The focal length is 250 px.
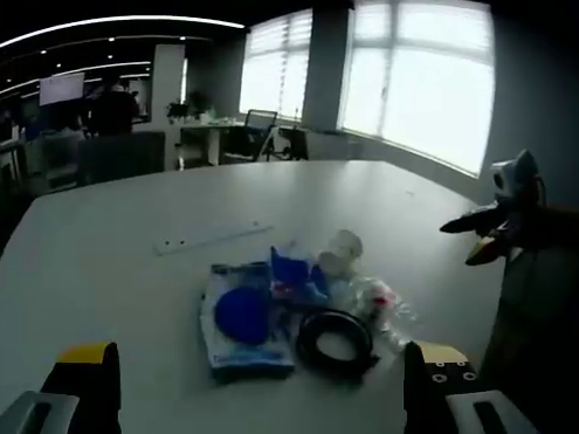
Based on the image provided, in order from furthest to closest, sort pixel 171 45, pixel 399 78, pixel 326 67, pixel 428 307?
pixel 171 45, pixel 326 67, pixel 399 78, pixel 428 307

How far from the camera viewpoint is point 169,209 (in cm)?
64.2

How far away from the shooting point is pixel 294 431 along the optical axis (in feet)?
0.66

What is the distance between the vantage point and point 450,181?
1963 mm

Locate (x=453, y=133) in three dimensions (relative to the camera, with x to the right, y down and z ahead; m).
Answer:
(1.546, -0.791, 1.880)

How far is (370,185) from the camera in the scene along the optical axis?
3.261ft

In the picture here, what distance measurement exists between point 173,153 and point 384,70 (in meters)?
2.69

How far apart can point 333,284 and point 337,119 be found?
2.80 meters

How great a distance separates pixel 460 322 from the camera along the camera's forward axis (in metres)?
0.35

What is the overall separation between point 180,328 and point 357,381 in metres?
0.26

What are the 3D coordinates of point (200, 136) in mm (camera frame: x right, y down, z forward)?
(-1349, -1253, 3525)

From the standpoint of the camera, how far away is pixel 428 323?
355 millimetres

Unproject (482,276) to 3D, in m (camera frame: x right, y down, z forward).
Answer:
(0.493, 0.142, 0.478)

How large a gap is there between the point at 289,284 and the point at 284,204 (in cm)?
38.0

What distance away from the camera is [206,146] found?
11.666 ft

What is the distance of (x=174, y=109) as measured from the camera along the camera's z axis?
3.34m

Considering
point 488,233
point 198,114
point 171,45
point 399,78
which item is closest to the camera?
point 488,233

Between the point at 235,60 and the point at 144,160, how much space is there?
4.21 m

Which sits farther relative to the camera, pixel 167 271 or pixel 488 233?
pixel 167 271

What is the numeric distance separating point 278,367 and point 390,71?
2.86m

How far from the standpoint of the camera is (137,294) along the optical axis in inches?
13.98

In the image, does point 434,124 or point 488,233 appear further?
point 434,124

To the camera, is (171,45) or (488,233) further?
(171,45)
